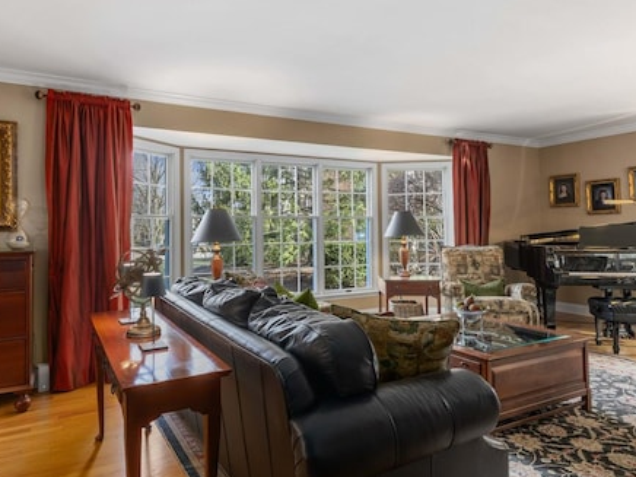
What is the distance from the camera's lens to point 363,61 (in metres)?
3.29

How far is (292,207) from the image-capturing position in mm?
5171

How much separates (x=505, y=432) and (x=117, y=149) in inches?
137

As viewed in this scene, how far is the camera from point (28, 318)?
2.75 meters

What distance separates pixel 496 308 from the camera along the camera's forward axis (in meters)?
4.30

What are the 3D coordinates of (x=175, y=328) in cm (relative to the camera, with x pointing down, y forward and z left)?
(47, 214, 74)

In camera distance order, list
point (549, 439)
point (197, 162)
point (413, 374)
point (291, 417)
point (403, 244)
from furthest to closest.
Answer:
1. point (403, 244)
2. point (197, 162)
3. point (549, 439)
4. point (413, 374)
5. point (291, 417)

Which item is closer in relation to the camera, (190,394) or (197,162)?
(190,394)

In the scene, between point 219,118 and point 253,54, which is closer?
point 253,54

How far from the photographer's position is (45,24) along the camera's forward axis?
7.92 ft

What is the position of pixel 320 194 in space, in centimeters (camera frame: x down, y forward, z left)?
(-54, 534, 0)

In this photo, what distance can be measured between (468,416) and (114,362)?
132cm

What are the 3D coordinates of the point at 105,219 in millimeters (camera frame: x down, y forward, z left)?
(-158, 3369, 1768)

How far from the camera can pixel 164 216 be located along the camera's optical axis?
4.23 metres

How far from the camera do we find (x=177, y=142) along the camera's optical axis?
4.22 metres

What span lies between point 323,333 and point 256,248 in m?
3.55

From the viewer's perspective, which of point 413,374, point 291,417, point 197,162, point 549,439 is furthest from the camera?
point 197,162

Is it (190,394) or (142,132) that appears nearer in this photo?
(190,394)

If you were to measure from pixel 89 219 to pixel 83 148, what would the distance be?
59cm

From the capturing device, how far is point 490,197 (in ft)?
19.6

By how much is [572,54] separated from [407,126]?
6.78 feet

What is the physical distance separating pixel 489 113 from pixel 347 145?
1562 mm

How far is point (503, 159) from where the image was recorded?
6156 mm
